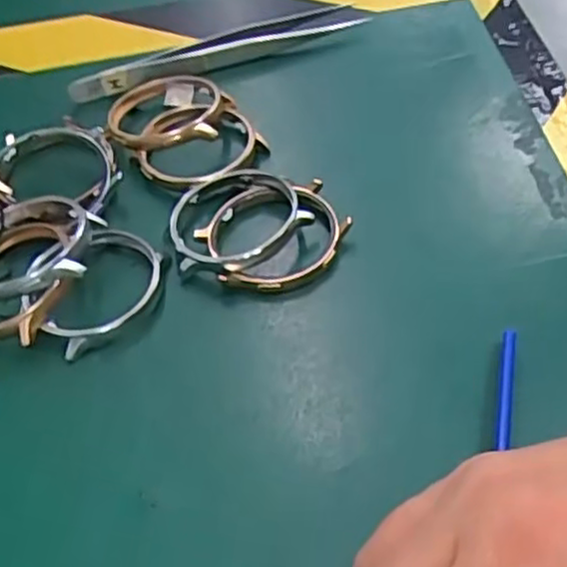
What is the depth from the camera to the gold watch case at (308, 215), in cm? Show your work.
Edge pixels: (217, 277), (333, 207)
Physical span parallel to the image plane ≈ 4.8 cm
Span in pixels = √((333 - 217)² + (277 - 207)²) = 135 px
Focal length ≈ 730 px
Distance = focal length · physical span / span in pixels = 730 · 4.8 / 135 = 26.0 cm
